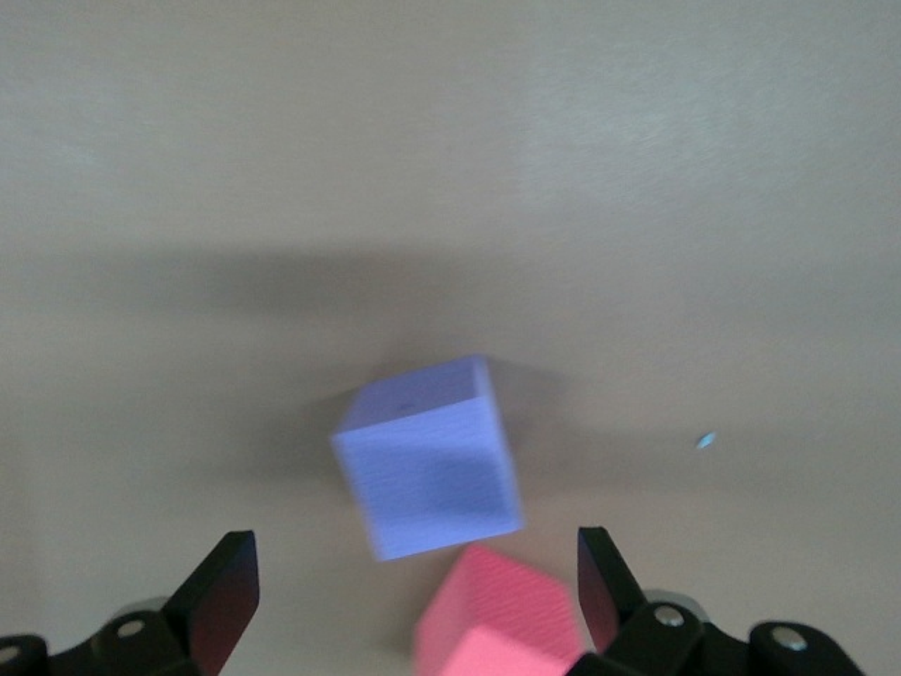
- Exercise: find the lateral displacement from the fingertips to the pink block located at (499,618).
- right by 3.2 centimeters
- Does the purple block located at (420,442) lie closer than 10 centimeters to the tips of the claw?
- yes
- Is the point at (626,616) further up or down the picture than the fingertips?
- down
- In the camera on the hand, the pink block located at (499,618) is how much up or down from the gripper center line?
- down by 7.8 centimeters
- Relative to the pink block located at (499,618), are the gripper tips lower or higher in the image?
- higher
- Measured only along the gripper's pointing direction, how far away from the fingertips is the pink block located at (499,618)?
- 7.7 centimeters
